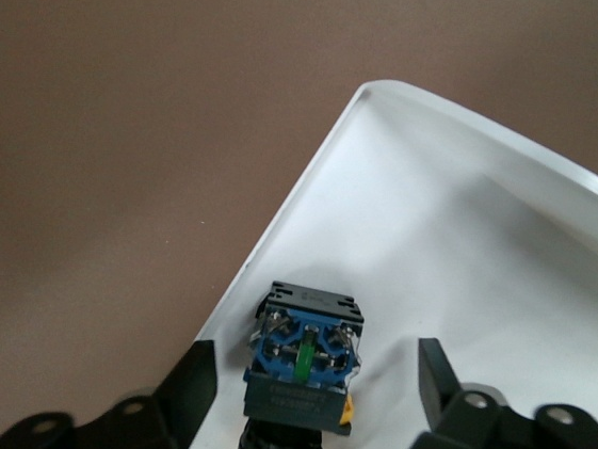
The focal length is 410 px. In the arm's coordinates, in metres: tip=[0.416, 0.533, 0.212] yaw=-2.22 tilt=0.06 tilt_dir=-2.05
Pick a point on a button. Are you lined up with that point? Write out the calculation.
Button: at (303, 354)
Where the gripper would land: (316, 351)
Gap right in the image: about -0.003 m
Gap up in the image: about 0.016 m
Image right, in the arm's axes = (cos(yaw), sin(yaw)) = (cos(-2.22), sin(-2.22)) = (-0.605, -0.797)
Image up, in the arm's axes = (-sin(yaw), cos(yaw)) = (0.797, -0.605)
Move = gap right * image right + gap up * image up = -0.003 * (-0.605, -0.797) + 0.016 * (0.797, -0.605) = (0.015, -0.007) m
New position = tip + move = (0.416, 0.533) + (0.015, -0.007) = (0.431, 0.526) m
Distance to move = sqrt(0.015^2 + (-0.007)^2) = 0.017 m
Lined up (within 0.02 m)? 0.017 < 0.02, so yes
